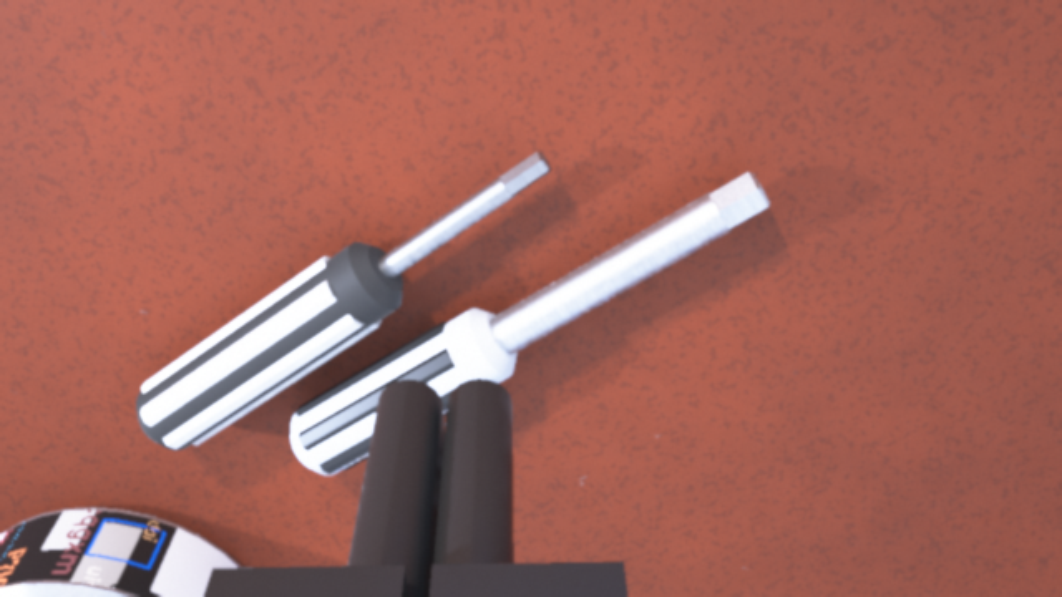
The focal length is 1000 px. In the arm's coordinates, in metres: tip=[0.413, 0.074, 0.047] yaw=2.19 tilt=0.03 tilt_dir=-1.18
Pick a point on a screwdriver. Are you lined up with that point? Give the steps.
Screwdriver: pixel (495, 339)
Spot straight below the gripper: (482, 171)
Error right in the picture ≈ 0.002 m
Error up in the picture ≈ -0.036 m
Picture right, in the arm's axes = (cos(yaw), sin(yaw)) = (cos(2.19), sin(2.19)) = (-0.580, 0.814)
Picture up, in the arm's axes = (-sin(yaw), cos(yaw)) = (-0.814, -0.580)
Move = error right * picture right + error up * picture up = 0.002 * (-0.580, 0.814) + (-0.036) * (-0.814, -0.580) = (0.028, 0.023) m
New position = tip + move = (0.413, 0.074) + (0.028, 0.023) = (0.441, 0.097) m
Distance to move = sqrt(0.028^2 + 0.023^2) = 0.036 m
Lined up (within 0.02 m)? 0.036 >= 0.02, so no
